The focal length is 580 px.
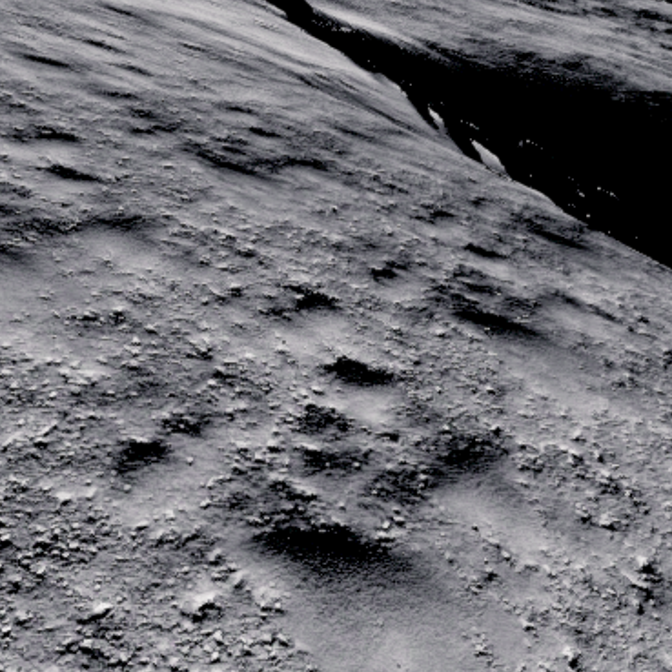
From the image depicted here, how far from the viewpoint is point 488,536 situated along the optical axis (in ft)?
15.1

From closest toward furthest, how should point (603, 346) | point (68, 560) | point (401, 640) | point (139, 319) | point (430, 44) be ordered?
1. point (68, 560)
2. point (401, 640)
3. point (139, 319)
4. point (603, 346)
5. point (430, 44)

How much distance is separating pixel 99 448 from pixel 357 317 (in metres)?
3.21

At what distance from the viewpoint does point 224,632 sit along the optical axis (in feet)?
10.7

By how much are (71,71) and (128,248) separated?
209 inches

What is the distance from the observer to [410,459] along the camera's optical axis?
4910 millimetres

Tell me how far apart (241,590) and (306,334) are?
271 cm

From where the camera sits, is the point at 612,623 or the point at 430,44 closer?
the point at 612,623

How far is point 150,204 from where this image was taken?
651 cm

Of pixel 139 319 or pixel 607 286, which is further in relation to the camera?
pixel 607 286

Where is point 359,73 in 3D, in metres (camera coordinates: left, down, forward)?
(-0.62, -7.76, 17.12)

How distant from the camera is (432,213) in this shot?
9.41 metres

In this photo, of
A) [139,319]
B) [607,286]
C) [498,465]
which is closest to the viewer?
[139,319]

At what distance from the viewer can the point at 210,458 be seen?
13.5 ft

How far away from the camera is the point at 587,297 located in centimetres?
888

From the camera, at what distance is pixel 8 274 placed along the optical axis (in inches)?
186

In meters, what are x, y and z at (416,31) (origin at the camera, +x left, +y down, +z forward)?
(-10.32, -40.94, 78.83)

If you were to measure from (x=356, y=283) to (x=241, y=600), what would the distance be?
4.09 metres

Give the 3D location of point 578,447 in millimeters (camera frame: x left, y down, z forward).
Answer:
(-2187, 1010, 5924)

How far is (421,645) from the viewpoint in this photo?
371 cm

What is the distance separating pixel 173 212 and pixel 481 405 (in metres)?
3.93

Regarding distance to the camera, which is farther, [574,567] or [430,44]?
[430,44]

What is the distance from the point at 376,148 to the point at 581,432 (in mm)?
6920
